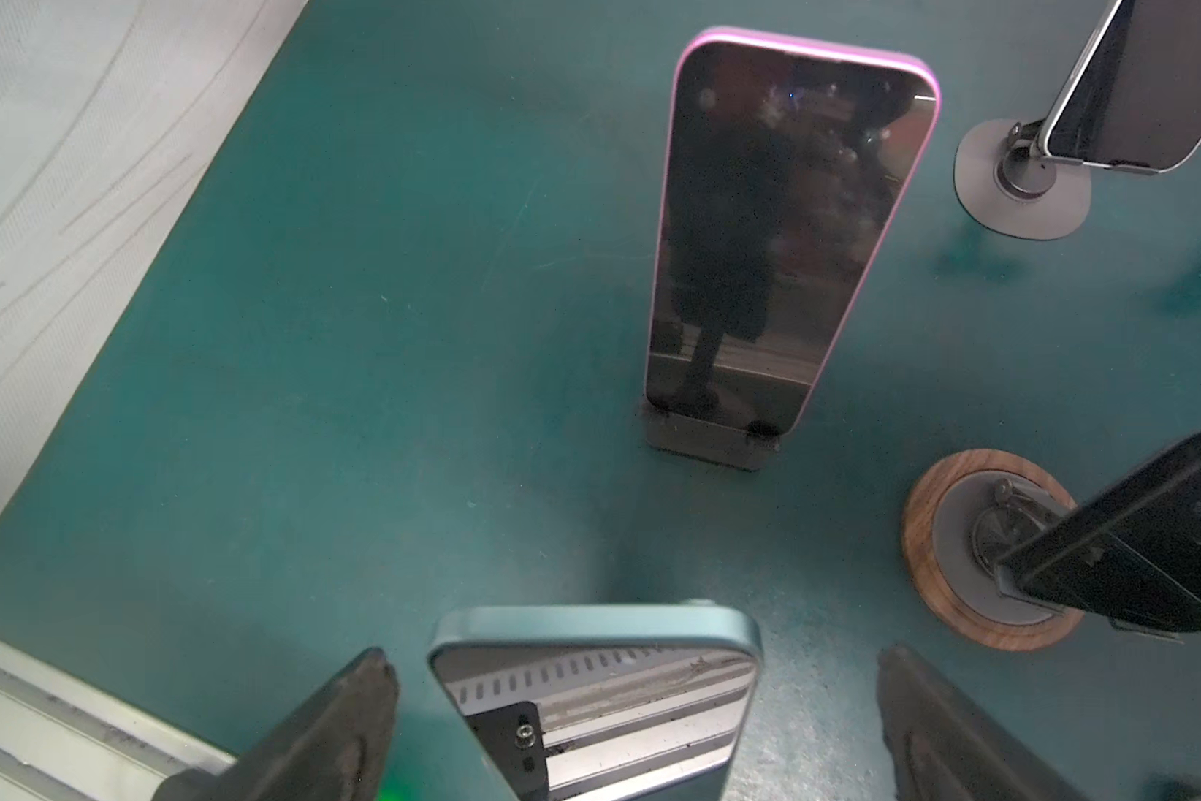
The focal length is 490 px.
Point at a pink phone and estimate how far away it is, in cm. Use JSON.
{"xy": [800, 120], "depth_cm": 13.7}
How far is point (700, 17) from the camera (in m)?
0.36
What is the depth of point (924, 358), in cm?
28.7
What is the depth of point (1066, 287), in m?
0.29
